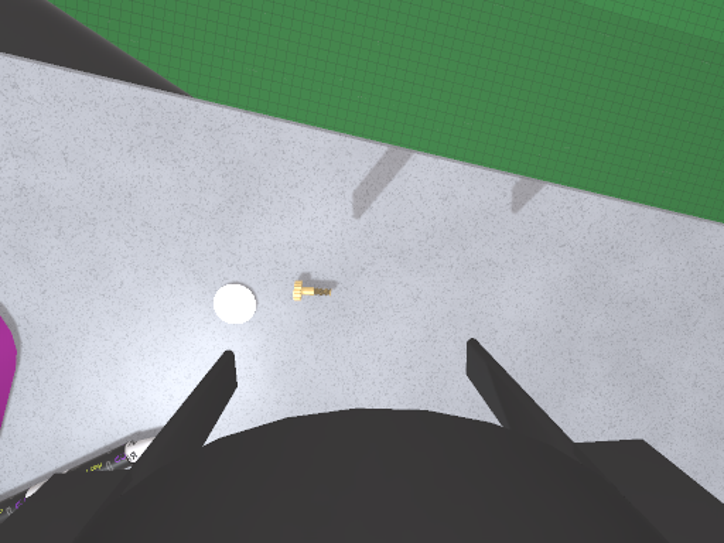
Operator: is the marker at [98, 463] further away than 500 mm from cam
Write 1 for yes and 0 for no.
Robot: 0
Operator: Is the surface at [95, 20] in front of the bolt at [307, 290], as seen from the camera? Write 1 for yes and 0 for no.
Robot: 0
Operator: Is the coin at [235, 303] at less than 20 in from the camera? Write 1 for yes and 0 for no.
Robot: 1
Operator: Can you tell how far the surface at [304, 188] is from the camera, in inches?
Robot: Around 8.8 in.
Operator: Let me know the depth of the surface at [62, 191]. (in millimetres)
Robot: Around 219 mm.
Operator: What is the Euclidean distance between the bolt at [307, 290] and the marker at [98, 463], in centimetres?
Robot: Around 17.3 cm.
